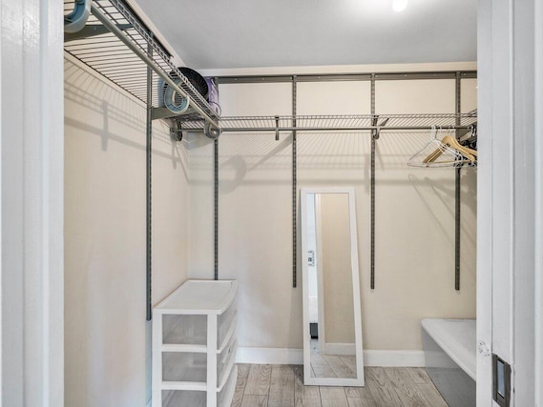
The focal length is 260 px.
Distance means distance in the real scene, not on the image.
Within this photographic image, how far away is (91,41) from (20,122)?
878 mm

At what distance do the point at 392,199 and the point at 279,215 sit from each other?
92 cm

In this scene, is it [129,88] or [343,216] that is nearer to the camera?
[129,88]

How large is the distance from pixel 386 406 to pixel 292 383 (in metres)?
0.63

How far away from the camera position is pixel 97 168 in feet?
3.68

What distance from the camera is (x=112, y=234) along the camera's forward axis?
1.21 metres

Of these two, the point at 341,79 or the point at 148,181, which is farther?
the point at 341,79

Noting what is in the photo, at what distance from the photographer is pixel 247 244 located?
2.15 meters

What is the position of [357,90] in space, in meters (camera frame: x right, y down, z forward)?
(0.70, -0.92, 2.11)

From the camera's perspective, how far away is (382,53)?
1.92 meters

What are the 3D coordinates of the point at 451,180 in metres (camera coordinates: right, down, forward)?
(1.44, -0.18, 2.06)

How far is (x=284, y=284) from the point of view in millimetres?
2139

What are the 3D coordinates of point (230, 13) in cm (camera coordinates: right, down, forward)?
(-23, -109, 151)

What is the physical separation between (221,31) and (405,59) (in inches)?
54.5

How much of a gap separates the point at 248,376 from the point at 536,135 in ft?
7.20

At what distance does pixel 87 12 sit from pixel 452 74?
2.41 metres

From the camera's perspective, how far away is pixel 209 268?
7.08ft

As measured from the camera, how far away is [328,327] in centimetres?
202

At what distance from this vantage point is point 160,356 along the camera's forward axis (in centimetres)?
145

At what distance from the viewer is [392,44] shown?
1803mm

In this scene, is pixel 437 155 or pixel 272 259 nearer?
pixel 437 155
